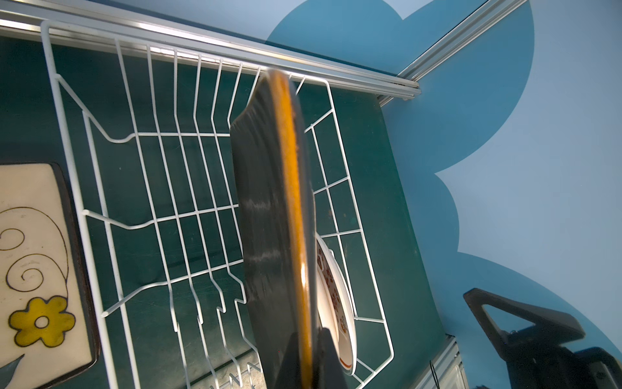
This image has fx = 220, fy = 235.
### What is the depth value of pixel x=521, y=171?
(A) 22 cm
(B) 45 cm
(B)

### is pixel x=460, y=163 further away than 100 cm from cam
(A) Yes
(B) No
(B)

### Between pixel x=470, y=57 and pixel x=550, y=113, which is at greater depth?
(A) pixel x=470, y=57
(B) pixel x=550, y=113
(A)

### Let me know the depth of pixel x=461, y=155.
(A) 94 cm
(B) 299 cm
(C) 168 cm
(D) 53 cm
(D)

### Kindly provide the distance between pixel x=435, y=151 and pixel x=521, y=171.
(A) 36 cm
(B) 17 cm
(B)

### How far does pixel x=465, y=199 lie from the point of view of this shot?
(A) 259 cm
(B) 54 cm
(C) 567 cm
(D) 118 cm
(B)

### In this image, is pixel x=435, y=151 over 34 cm away from the camera?
(A) No
(B) Yes
(B)

